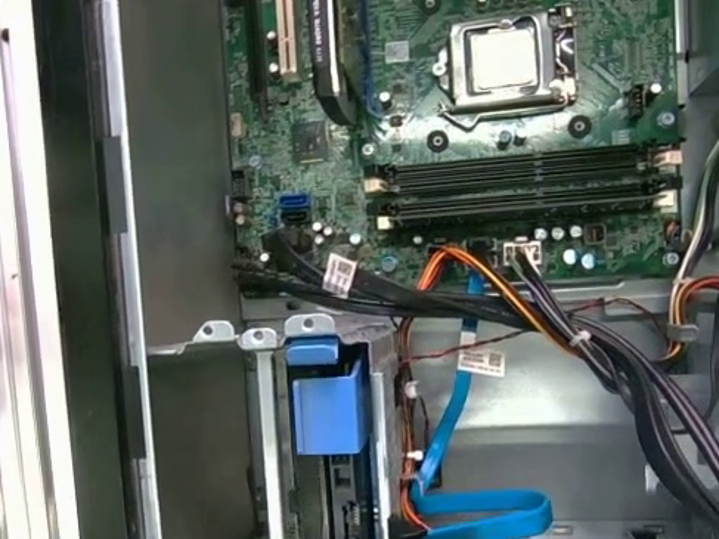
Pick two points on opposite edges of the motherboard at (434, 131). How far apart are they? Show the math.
Real span ≈ 24.5 cm
Opposite edges: (229, 131), (679, 131)
Apparent span = 679 - 229 = 450 px
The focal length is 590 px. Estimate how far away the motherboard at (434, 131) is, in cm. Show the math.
Depth = focal length × real span / apparent span = 590 × 24.5 / 450 = 32.1 cm
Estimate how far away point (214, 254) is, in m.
0.311
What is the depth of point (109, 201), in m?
0.194
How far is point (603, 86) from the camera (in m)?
0.308
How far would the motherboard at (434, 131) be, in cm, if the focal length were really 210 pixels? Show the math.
Depth = focal length × real span / apparent span = 210 × 24.5 / 450 = 11.4 cm
